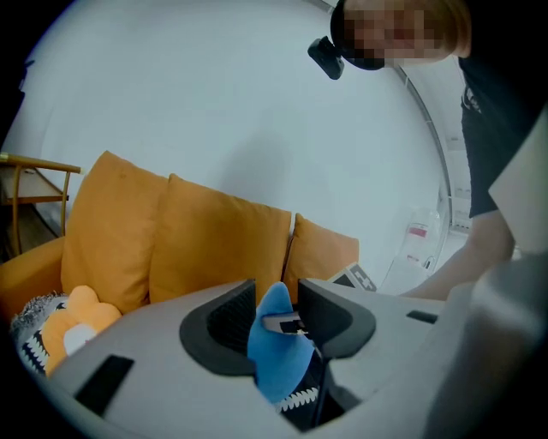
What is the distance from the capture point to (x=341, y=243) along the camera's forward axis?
472mm

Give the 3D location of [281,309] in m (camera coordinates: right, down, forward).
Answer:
(0.008, 0.177, 0.215)

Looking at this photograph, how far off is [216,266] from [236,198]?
0.188m

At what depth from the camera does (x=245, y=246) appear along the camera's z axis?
1.038ft

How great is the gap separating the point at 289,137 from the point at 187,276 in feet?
1.788

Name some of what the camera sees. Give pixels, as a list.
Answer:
- dark short-sleeved shirt (501,103)

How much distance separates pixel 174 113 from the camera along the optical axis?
30.7 cm

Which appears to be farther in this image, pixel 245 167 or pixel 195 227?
pixel 245 167

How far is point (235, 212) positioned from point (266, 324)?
10.08 inches

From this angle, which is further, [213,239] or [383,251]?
[383,251]

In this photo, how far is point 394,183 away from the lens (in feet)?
2.295

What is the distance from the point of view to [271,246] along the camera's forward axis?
35.5 cm

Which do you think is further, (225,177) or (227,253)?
(225,177)

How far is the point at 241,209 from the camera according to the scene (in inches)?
13.21

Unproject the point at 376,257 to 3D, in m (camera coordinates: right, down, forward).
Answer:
(0.691, 0.291, 0.749)

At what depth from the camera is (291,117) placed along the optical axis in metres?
0.436

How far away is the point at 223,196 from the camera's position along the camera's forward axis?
0.328 m

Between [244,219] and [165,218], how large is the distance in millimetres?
196
